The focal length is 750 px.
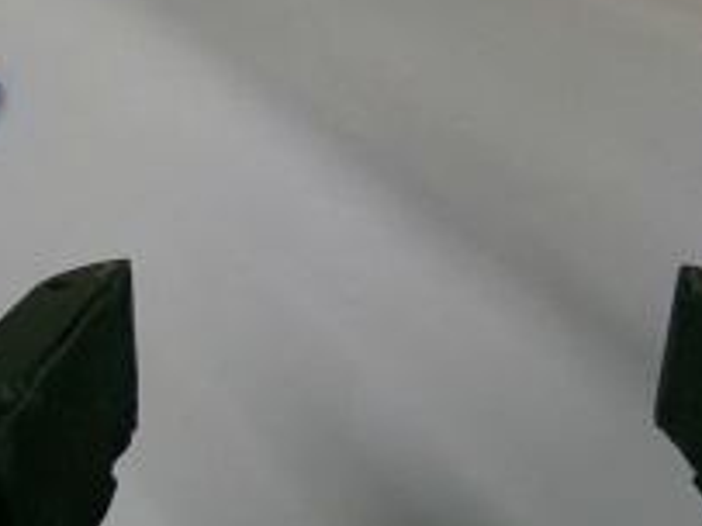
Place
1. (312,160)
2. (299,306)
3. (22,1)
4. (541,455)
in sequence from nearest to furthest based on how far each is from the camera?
(541,455)
(299,306)
(312,160)
(22,1)

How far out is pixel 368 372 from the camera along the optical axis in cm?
16.5

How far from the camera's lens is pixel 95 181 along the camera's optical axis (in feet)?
0.66

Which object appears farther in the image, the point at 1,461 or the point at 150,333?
the point at 150,333

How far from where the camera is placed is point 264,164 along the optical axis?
0.20m

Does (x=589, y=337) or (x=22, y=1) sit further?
(x=22, y=1)

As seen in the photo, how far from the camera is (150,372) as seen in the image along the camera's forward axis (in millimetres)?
170

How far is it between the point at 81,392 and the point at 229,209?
117 millimetres

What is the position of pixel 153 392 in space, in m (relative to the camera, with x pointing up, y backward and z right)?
(-0.029, -0.167, -0.044)

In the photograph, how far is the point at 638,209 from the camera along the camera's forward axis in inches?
7.01

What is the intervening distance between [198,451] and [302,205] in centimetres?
6.5

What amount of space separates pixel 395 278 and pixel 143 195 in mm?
72

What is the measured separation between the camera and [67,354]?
0.07 metres

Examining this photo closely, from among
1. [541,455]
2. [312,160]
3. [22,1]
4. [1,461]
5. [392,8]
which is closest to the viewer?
[1,461]

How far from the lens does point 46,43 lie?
23.3 cm

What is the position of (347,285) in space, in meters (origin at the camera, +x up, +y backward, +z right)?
(-0.005, -0.176, -0.001)

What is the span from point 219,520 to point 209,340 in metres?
0.04

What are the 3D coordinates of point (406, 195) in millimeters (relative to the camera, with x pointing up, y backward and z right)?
(17, -188, 13)

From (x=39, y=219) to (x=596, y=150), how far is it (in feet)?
0.47

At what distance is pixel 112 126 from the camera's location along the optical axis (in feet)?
0.69

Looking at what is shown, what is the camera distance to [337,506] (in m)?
0.15

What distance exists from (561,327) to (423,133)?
63 millimetres

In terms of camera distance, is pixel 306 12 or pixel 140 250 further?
pixel 306 12
